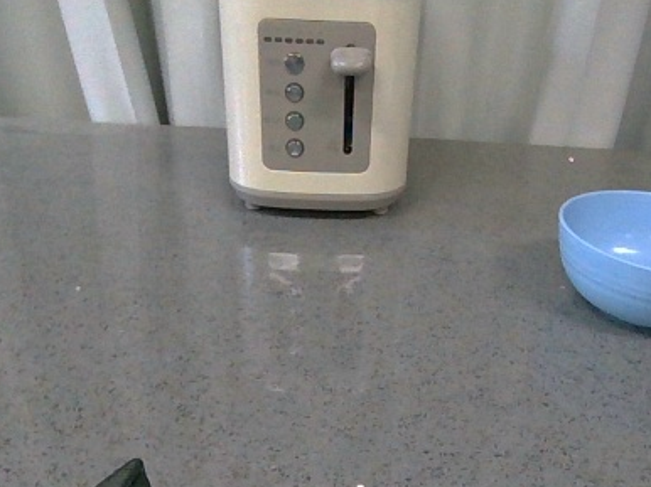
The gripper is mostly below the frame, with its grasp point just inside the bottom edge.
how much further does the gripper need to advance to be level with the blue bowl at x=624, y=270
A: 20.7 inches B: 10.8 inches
B

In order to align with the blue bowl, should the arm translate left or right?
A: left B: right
B

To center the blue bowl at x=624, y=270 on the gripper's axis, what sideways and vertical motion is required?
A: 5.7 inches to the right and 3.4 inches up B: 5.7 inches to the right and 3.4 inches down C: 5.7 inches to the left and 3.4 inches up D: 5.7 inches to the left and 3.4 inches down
B

